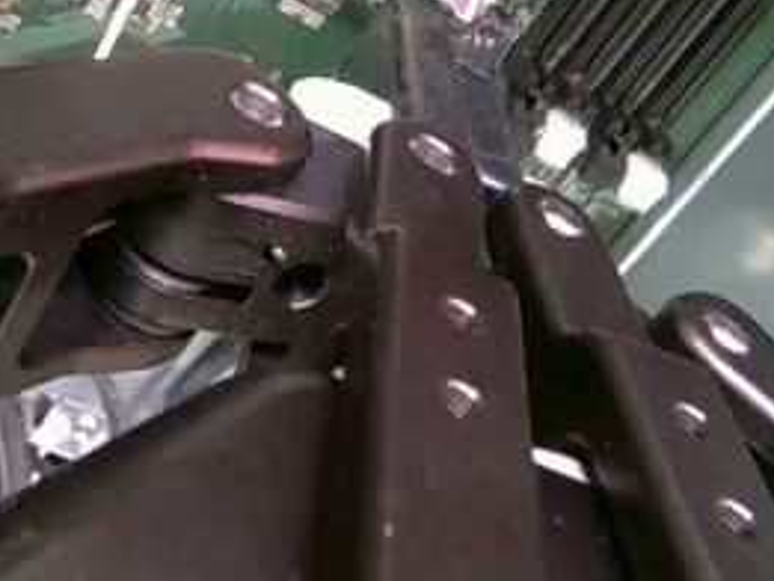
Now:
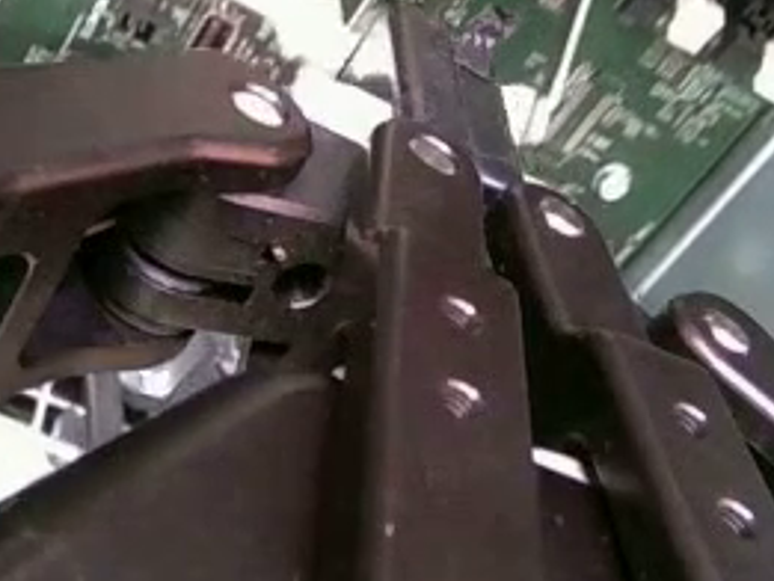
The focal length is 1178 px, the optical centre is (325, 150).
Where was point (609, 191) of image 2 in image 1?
hidden
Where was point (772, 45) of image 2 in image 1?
[634, 160]
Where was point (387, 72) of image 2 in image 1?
hidden
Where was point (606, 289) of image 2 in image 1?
on the gripper
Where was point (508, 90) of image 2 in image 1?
hidden
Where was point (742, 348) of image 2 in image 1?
on the gripper
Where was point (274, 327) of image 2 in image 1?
on the gripper
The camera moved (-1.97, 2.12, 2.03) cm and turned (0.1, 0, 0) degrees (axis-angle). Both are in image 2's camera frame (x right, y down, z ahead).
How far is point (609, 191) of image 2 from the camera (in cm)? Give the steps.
In image 1: hidden, so can't triangulate
Depth by eye ≈ 24.1 cm
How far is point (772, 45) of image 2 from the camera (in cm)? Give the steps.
In image 1: (634, 160)
Lens distortion: small
With the camera's turn undone = (634, 160) rotated by (-0.1, 0, 0) degrees = (634, 162)
Parallax in x = 634 - 772 = -138 px
Pixels from centre = 634 - 325 = 309 px
Depth = (focal length × move right - pixels from centre × move ahead) / parallax = (1178 × (-1.97) - 309 × 2.03) / (-138) = (-2320.66 - 627.27) / (-138) = -2947.93 / (-138) = 21.4 cm
